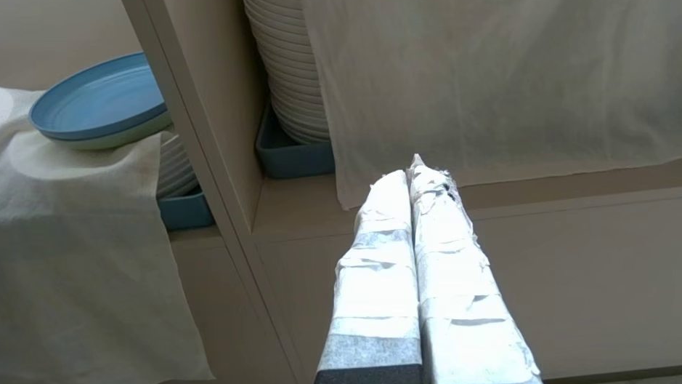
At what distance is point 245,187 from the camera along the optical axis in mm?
481

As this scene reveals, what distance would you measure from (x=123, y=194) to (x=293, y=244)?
17.3 centimetres

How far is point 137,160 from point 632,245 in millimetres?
529

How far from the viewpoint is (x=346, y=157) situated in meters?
0.509

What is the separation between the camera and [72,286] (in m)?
0.518

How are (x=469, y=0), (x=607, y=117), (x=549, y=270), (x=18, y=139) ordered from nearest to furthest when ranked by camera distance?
(x=469, y=0), (x=607, y=117), (x=549, y=270), (x=18, y=139)

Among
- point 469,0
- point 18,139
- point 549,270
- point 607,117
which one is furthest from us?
point 18,139

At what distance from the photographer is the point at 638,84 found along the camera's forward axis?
0.451 metres

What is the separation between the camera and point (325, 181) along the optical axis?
0.530 m

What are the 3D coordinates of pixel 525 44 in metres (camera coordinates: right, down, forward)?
(0.182, -0.145, 0.449)

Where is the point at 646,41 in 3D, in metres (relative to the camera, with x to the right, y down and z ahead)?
(0.295, -0.146, 0.431)

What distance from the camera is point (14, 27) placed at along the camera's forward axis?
0.697m

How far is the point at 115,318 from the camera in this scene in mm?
542

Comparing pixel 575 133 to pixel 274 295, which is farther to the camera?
pixel 274 295

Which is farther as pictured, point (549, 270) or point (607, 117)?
point (549, 270)

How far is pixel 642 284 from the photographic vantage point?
522mm

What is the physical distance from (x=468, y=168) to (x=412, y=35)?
0.498 feet

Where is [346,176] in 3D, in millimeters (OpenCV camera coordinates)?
(7, -17, 510)

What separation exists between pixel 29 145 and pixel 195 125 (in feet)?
0.854

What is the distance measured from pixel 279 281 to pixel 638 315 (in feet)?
1.475

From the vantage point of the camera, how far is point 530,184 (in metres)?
0.471

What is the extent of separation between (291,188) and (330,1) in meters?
0.203
